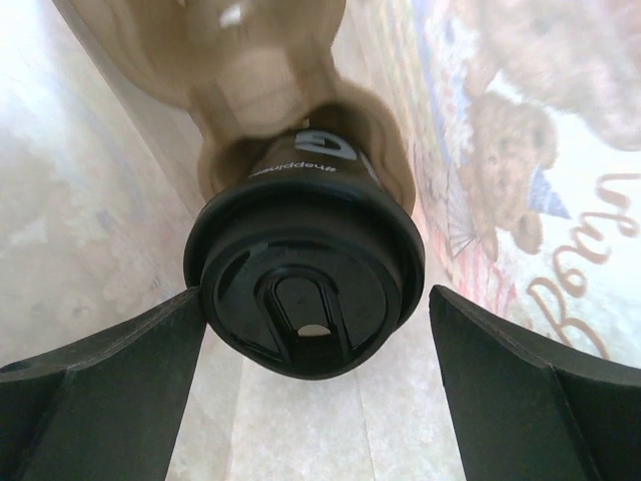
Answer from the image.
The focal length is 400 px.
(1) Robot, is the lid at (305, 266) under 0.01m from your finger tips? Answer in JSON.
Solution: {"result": false}
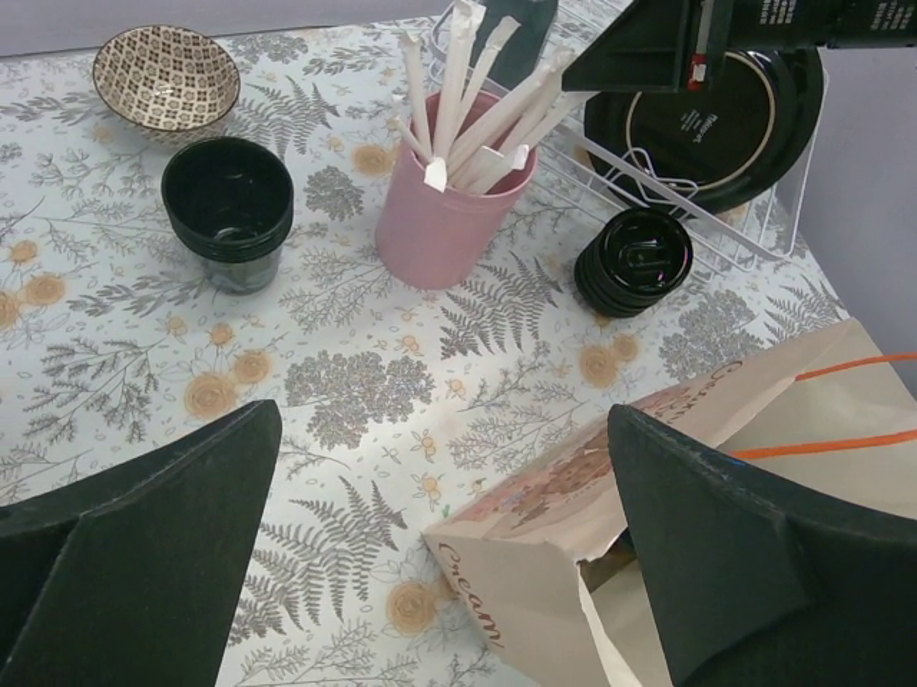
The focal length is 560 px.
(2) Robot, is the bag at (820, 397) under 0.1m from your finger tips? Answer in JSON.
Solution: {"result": false}
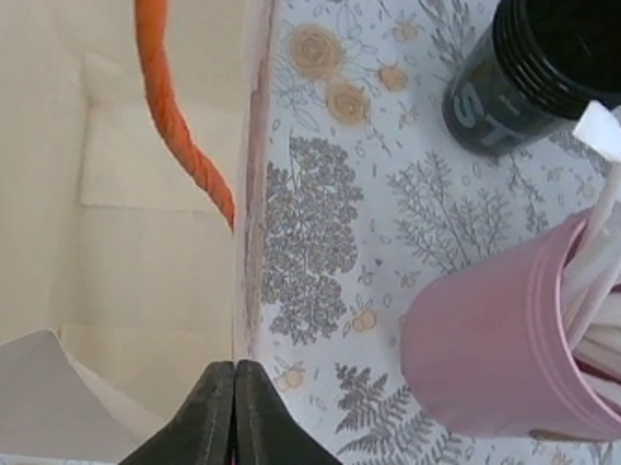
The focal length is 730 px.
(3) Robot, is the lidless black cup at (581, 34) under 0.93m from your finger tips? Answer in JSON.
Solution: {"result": true}
